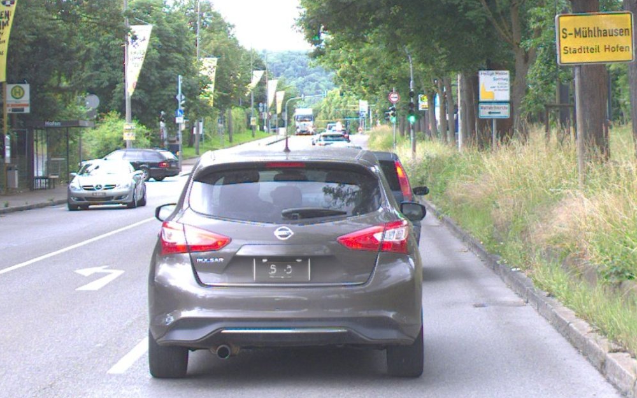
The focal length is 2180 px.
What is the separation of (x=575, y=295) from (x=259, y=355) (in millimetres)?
5768

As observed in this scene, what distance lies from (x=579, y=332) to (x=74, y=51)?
203 ft

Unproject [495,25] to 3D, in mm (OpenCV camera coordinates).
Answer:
(4943, -4809, 60889)

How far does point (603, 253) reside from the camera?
20.6 meters

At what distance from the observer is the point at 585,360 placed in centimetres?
1540

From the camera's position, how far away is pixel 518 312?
1991 cm

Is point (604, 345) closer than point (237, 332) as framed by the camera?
No

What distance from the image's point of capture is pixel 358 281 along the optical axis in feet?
43.5

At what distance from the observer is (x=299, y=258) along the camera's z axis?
1316 centimetres

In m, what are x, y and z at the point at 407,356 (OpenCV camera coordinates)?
(0.56, 0.98, 13.66)

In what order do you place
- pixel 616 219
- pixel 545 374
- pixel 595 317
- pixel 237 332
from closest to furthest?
pixel 237 332 → pixel 545 374 → pixel 595 317 → pixel 616 219

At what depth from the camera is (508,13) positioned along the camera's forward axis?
2199 inches

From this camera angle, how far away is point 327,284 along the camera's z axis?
1321 cm

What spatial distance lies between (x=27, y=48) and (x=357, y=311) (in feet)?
172

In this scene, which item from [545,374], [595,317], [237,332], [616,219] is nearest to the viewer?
[237,332]

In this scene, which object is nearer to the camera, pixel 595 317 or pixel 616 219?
pixel 595 317

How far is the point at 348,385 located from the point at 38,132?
207 ft

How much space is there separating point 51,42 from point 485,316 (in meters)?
60.2

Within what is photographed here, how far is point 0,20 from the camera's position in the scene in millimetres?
65010

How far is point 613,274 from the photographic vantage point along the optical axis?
17.7 metres

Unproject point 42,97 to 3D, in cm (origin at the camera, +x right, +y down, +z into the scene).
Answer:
(-879, -321, 6971)

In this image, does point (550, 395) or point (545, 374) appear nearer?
point (550, 395)

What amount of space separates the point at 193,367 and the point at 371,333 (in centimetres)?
120
